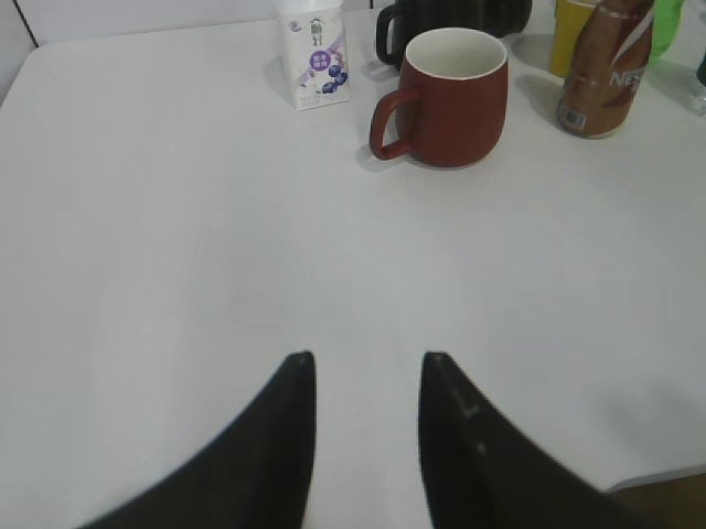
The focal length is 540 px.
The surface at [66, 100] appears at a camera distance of 55 cm.
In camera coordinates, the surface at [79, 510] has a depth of 28 cm.
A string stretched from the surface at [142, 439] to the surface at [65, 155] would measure 29 cm.
